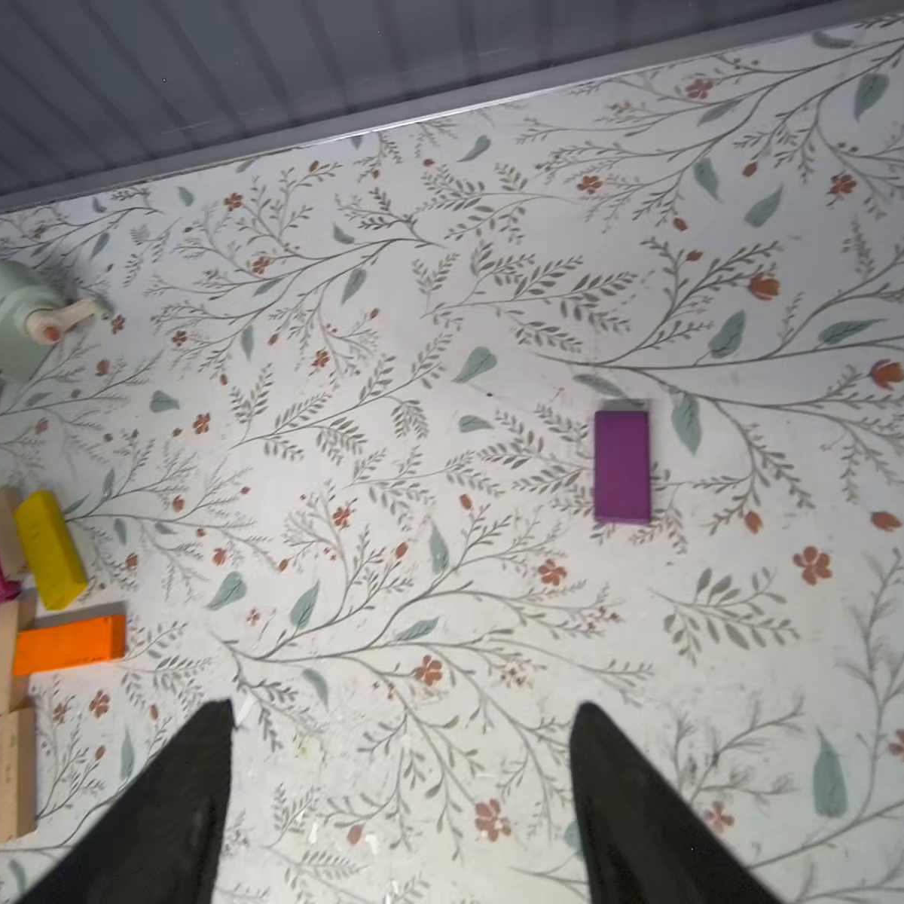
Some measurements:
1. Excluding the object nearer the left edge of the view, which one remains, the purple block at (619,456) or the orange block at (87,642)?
the purple block
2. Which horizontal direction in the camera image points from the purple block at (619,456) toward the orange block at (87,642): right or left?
left
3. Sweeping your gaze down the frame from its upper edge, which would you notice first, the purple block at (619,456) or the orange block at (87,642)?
the purple block
